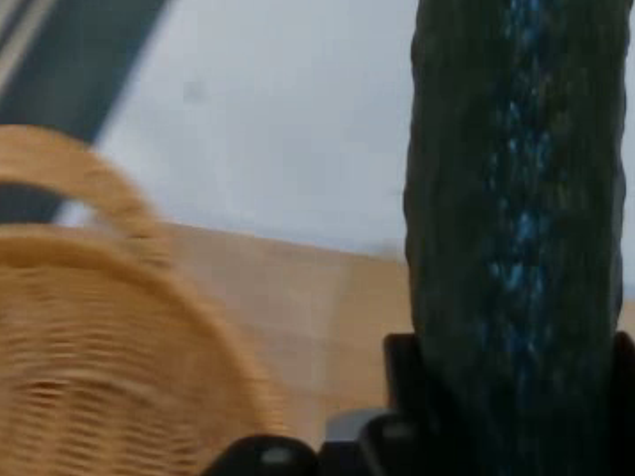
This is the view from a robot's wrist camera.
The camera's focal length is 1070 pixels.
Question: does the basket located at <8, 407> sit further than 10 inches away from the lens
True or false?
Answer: True

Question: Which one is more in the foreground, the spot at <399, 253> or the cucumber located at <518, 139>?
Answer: The cucumber located at <518, 139>

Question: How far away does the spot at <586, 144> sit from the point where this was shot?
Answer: 6 inches

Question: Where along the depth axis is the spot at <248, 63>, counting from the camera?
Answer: 23 inches

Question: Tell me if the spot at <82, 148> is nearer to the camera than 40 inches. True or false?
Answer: True

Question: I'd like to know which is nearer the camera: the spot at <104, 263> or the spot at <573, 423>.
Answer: The spot at <573, 423>

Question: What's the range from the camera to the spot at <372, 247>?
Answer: 21 inches

